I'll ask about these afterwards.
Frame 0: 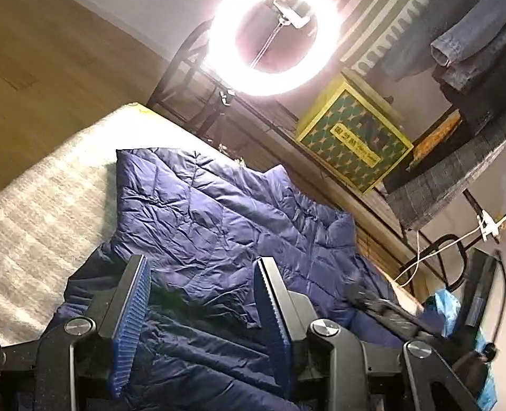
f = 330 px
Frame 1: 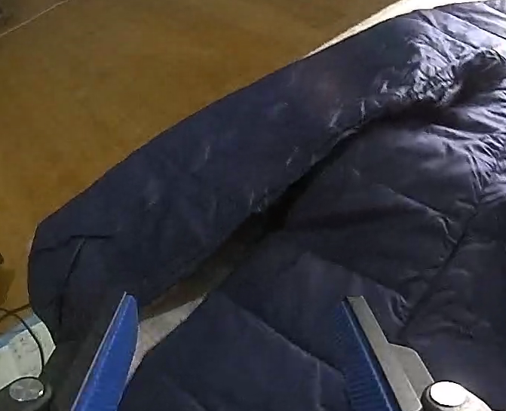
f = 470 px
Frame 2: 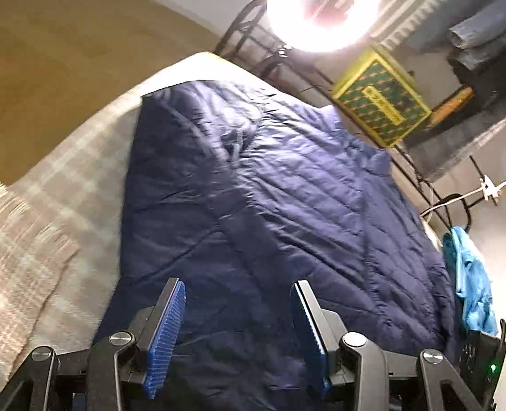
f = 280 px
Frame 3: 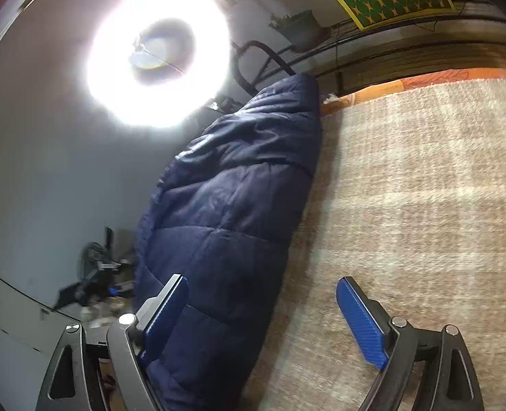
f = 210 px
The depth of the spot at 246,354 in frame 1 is 23 cm.
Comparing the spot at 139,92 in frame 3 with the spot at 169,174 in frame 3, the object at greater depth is the spot at 139,92 in frame 3.
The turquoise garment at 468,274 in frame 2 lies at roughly 55 cm from the camera.
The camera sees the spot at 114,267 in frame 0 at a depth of 34 cm.
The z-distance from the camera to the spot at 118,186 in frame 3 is 208 cm.
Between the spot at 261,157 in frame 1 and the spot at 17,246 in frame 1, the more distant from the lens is the spot at 17,246 in frame 1.
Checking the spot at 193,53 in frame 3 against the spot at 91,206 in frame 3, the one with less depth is the spot at 193,53 in frame 3.
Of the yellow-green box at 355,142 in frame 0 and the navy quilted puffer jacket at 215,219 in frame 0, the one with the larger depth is the yellow-green box.
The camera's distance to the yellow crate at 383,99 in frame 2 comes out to 97 cm.
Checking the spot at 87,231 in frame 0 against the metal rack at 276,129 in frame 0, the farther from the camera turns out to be the metal rack at 276,129 in frame 0.
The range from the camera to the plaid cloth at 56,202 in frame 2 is 23 cm.
